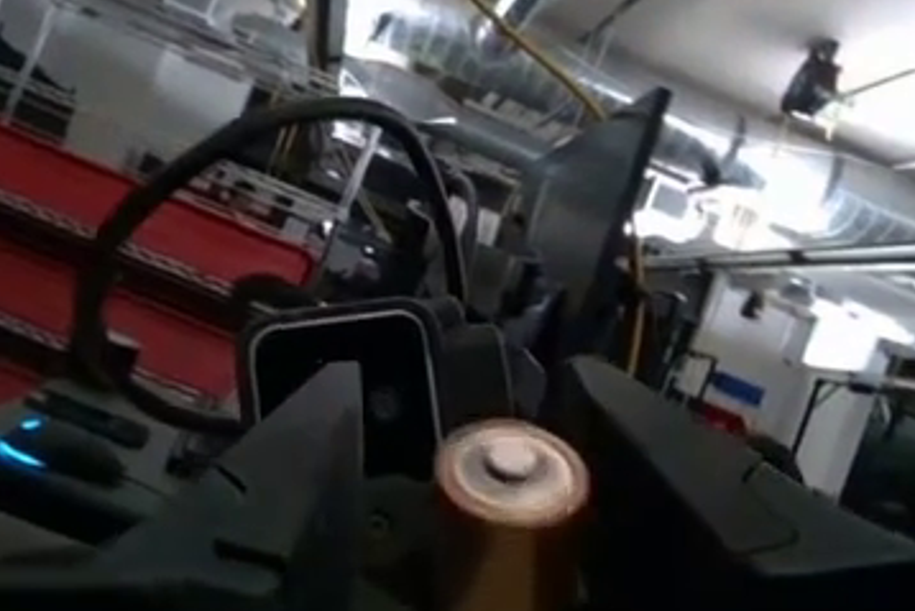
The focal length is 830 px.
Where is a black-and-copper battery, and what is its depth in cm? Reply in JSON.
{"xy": [512, 476], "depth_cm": 8.7}
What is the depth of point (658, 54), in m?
4.388
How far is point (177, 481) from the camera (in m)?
0.914
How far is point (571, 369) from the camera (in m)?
0.099
